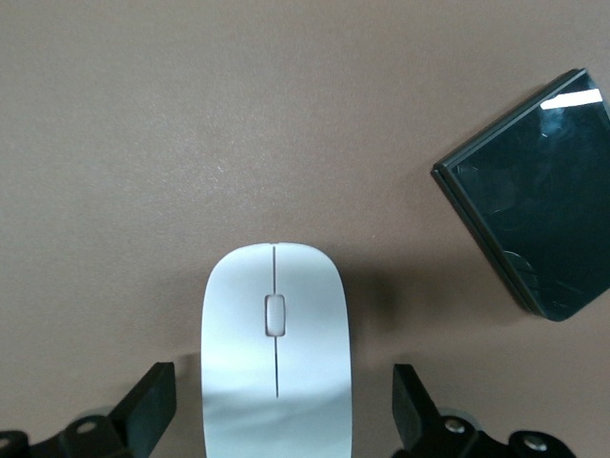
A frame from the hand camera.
> How far away from the viewer does the surface at <172, 148> sit? I need it in m. Format: JSON
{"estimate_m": 0.158}
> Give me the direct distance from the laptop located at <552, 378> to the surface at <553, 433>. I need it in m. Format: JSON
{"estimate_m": null}
> What distance is the surface at <513, 71> from the camera at? I need it in m. Format: JSON
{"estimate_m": 0.165}
> So is the mouse further from the camera than 0.06 metres, would you say? Format: JSON
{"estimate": true}
